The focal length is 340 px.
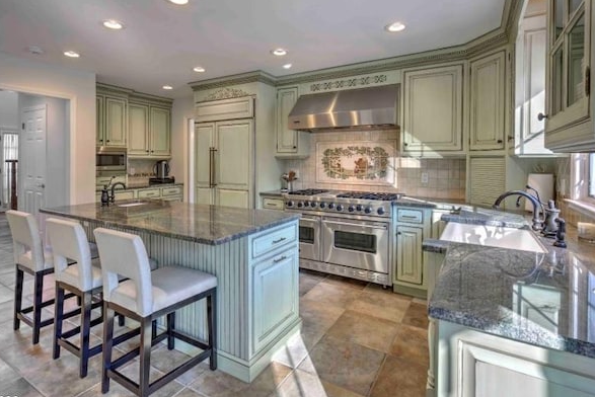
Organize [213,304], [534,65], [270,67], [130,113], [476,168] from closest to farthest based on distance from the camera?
1. [213,304]
2. [534,65]
3. [476,168]
4. [270,67]
5. [130,113]

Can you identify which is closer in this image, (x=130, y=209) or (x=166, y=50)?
(x=130, y=209)

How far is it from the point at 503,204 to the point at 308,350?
2.10m

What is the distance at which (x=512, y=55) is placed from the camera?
266cm

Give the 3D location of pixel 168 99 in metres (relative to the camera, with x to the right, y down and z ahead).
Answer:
(-2.28, -1.75, 5.89)

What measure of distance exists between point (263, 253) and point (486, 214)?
1.77m

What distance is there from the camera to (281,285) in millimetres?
2348

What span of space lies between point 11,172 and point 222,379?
30.6 ft

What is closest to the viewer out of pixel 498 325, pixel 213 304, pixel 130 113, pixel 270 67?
pixel 498 325

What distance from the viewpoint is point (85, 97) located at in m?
4.10

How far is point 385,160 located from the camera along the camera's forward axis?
414 centimetres

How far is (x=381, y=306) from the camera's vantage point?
10.3 feet

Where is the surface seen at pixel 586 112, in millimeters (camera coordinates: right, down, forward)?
(811, -241, 966)

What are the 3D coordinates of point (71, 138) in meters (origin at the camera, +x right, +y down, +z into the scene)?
(-2.72, -0.73, 3.98)

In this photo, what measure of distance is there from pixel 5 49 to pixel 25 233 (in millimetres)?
2231

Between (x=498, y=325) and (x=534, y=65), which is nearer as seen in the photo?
(x=498, y=325)

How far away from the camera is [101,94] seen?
4.76 meters

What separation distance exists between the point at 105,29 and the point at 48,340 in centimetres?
252

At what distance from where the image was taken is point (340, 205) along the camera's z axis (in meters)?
3.69

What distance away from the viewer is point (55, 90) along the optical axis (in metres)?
3.82

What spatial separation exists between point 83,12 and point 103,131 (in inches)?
102

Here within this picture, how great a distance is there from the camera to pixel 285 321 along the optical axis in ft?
7.96
